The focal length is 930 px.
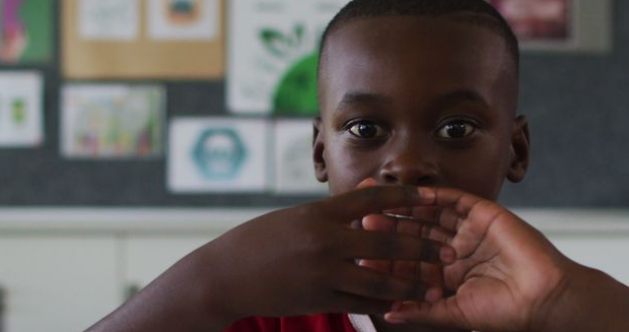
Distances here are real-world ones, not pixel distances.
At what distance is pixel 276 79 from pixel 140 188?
1.48 feet

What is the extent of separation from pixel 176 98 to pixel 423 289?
5.79ft

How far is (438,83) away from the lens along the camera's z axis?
2.70ft

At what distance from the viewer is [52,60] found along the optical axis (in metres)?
2.44

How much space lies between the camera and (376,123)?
2.75ft

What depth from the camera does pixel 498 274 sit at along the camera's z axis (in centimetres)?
73

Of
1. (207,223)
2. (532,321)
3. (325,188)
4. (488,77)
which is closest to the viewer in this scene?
(532,321)

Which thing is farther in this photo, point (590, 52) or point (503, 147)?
point (590, 52)

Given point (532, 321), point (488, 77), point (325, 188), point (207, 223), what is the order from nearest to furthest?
point (532, 321), point (488, 77), point (207, 223), point (325, 188)

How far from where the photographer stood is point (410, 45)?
84cm

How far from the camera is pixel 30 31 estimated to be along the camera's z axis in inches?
95.7

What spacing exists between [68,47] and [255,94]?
0.49 meters

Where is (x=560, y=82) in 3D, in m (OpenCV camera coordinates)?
(0.64, -0.22, 2.39)

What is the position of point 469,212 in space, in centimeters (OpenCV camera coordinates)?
(12, 4, 73)

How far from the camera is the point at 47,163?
2.44m

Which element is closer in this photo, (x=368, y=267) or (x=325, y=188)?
(x=368, y=267)

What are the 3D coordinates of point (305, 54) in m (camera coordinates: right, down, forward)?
(-0.02, -0.29, 2.41)

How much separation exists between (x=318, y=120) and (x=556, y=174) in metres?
1.56

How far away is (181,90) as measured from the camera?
2438 mm

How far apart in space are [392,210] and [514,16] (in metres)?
1.80

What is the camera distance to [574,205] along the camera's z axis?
2375mm

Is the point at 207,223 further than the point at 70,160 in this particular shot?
No

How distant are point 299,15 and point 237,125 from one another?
0.32 metres
